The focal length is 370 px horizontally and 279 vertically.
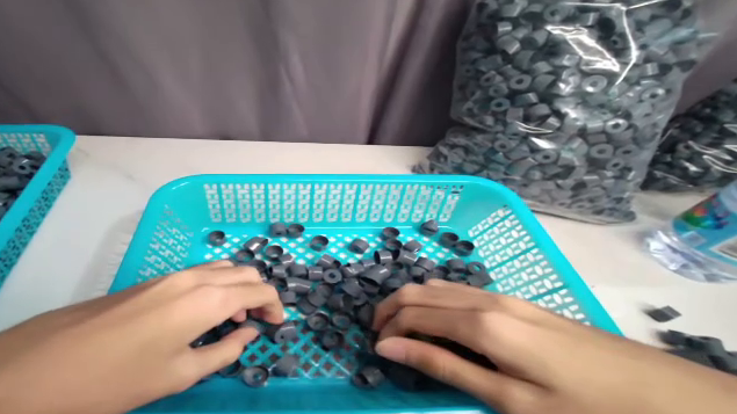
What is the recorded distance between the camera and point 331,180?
29.7cm

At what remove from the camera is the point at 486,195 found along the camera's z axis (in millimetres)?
323

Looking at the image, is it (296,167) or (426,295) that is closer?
(426,295)

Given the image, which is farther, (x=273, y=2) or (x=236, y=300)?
(x=273, y=2)

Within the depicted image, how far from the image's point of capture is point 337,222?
0.327m

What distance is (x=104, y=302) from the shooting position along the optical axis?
152mm

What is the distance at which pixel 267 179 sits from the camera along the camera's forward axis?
0.284 m

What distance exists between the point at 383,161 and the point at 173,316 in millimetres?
330

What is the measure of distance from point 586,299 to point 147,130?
442 mm

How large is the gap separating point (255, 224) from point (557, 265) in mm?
223

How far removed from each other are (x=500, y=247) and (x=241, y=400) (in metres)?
0.224

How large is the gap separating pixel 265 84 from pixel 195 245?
0.211 meters

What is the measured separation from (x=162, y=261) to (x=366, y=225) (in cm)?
17.1

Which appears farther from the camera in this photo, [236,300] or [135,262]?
[135,262]

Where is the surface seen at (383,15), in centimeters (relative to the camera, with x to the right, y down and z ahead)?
(1.1, -20.5, 29.0)

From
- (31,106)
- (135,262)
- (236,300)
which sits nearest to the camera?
(236,300)

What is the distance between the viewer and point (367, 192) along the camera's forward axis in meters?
0.310

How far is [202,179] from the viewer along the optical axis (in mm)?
271

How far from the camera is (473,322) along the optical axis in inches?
7.49

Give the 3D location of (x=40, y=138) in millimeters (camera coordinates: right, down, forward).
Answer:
(-306, -84, 292)

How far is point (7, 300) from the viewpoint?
22.6 centimetres

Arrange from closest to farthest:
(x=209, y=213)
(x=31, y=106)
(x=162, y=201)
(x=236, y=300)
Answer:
(x=236, y=300)
(x=162, y=201)
(x=209, y=213)
(x=31, y=106)

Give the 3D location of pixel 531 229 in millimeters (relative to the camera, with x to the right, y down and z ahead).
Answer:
(112, 20, 291)
